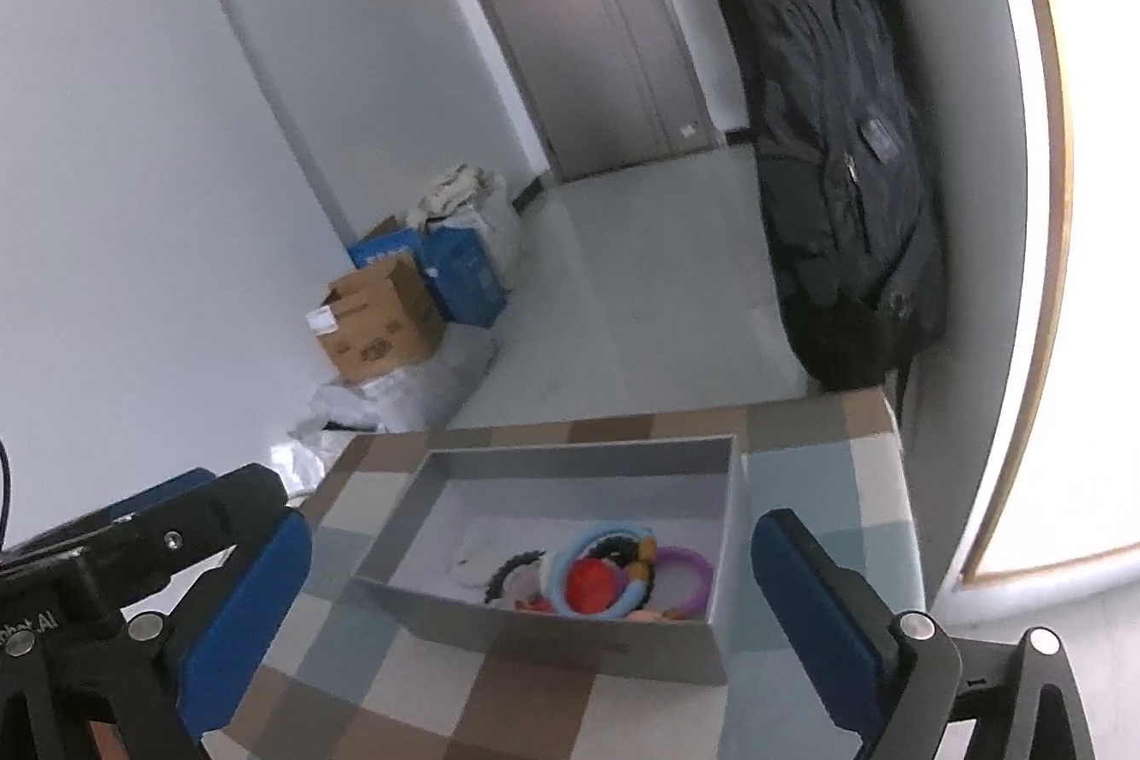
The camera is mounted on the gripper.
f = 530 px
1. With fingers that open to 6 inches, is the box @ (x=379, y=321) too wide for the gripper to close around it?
yep
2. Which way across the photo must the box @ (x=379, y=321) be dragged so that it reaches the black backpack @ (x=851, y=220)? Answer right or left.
right
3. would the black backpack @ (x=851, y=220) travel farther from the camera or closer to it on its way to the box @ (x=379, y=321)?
farther
